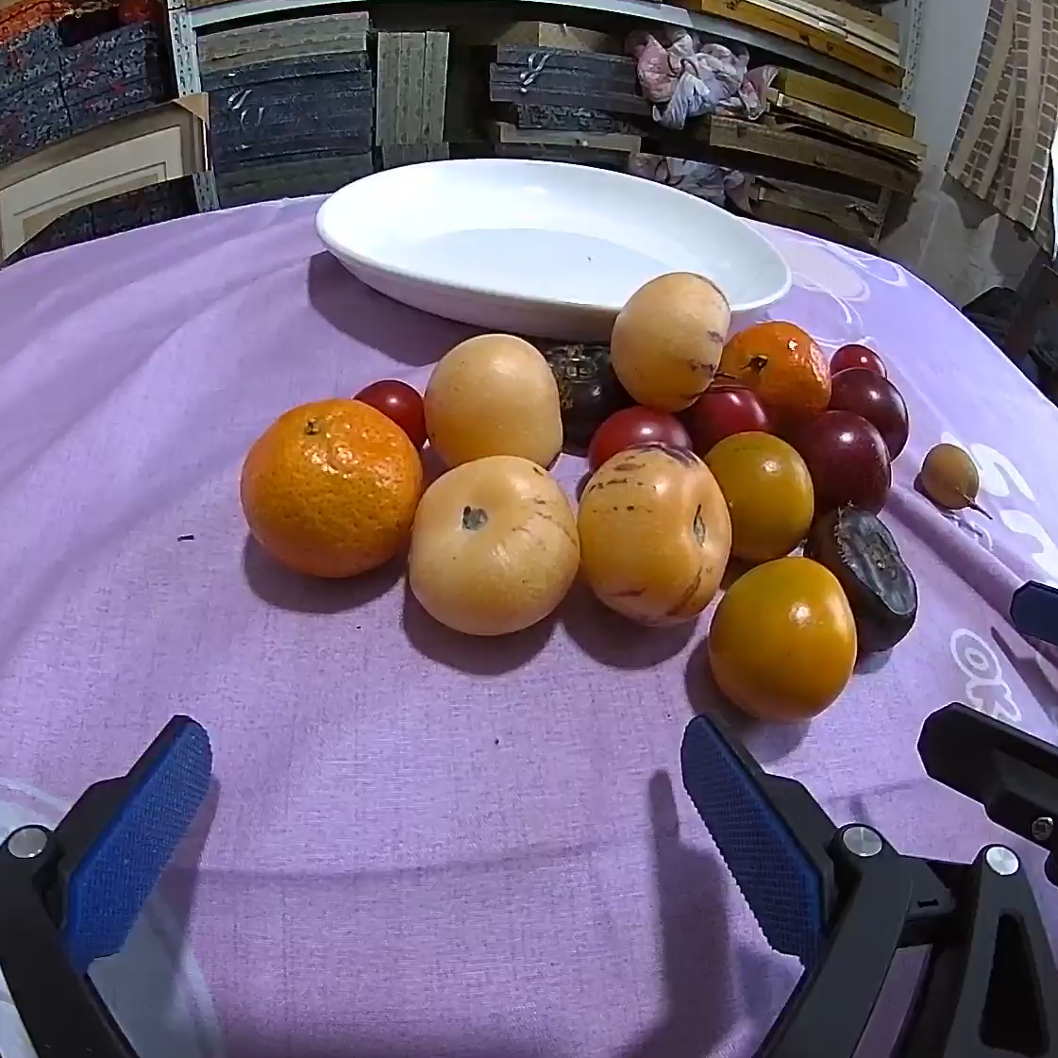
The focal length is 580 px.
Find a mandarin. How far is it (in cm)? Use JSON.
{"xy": [330, 488], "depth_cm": 12.8}
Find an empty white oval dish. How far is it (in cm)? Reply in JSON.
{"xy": [541, 243], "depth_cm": 30.8}
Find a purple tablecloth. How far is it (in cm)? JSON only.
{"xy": [69, 573], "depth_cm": 15.9}
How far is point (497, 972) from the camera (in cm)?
9.4
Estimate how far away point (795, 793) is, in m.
0.076
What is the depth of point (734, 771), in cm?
8.6
